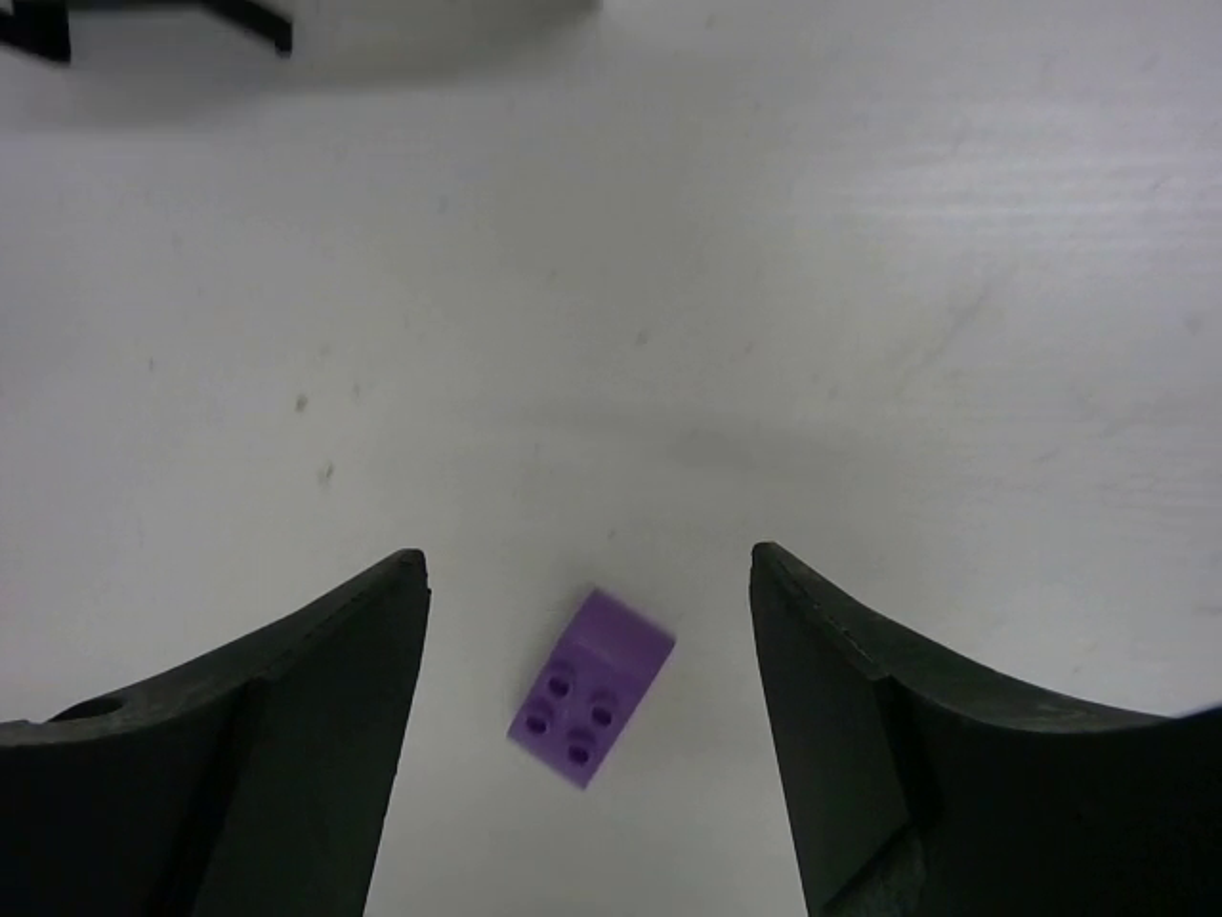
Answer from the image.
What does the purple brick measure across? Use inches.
The physical width of the purple brick comes out to 1.2 inches.

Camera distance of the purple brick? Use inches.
In this image, the depth of the purple brick is roughly 9.5 inches.

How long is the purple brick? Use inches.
Measured end to end, the purple brick is approximately 2.2 inches.

